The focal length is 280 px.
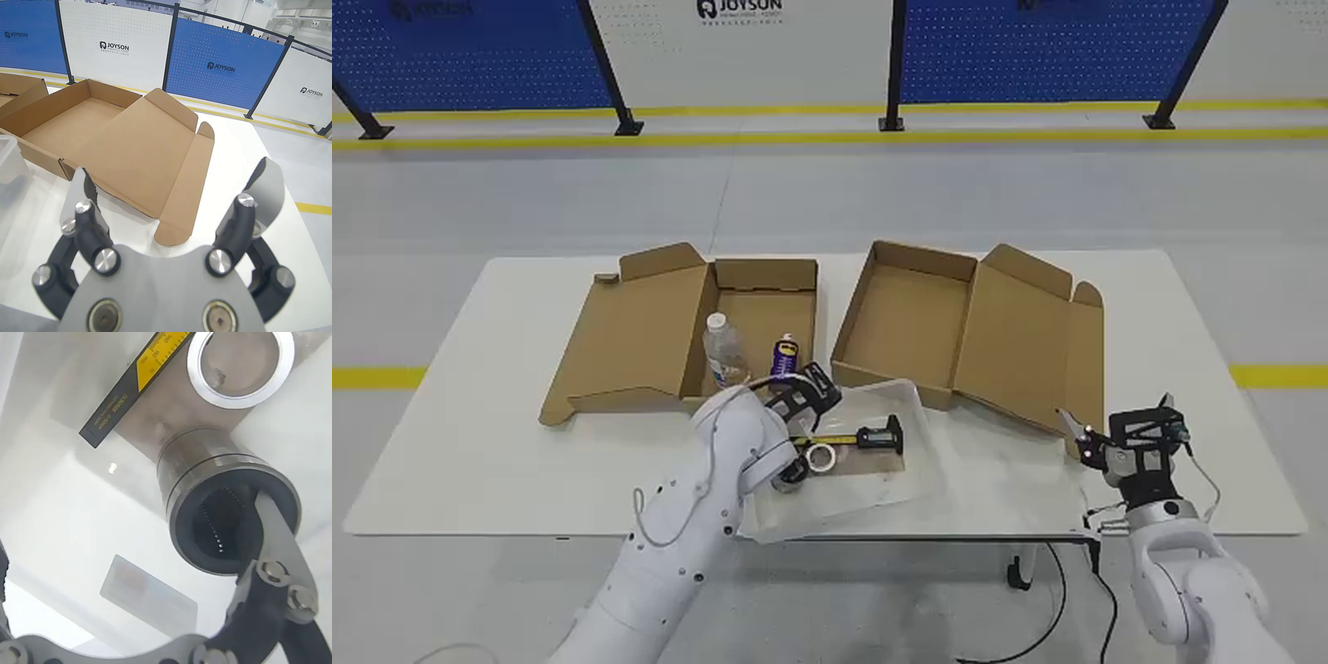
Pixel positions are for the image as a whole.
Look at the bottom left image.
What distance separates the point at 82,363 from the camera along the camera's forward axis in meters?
0.164

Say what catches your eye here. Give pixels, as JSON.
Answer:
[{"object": "dark steel cylindrical bearing", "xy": [205, 468]}, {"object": "flat silver ring", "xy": [239, 365]}]

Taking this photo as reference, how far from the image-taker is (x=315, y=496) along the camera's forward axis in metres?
0.187

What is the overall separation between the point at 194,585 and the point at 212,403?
15.0 centimetres

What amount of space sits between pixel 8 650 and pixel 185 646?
4.0cm

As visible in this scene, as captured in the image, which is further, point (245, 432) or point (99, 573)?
point (99, 573)

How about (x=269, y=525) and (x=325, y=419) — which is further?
(x=325, y=419)

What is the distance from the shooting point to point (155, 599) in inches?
6.60

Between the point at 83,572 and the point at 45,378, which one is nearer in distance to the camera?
the point at 45,378

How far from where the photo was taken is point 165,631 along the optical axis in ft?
0.517

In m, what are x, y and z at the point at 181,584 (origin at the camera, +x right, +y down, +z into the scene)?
(0.012, 0.071, 0.245)

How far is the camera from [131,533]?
8.94 inches

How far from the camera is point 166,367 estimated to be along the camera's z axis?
158mm

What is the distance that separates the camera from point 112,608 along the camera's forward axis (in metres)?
0.149

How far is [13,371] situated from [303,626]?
11.6 centimetres

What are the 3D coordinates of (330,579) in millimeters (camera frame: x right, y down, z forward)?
(111, 55, 216)

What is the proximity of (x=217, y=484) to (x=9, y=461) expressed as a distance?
179 millimetres

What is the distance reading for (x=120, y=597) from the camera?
155 millimetres
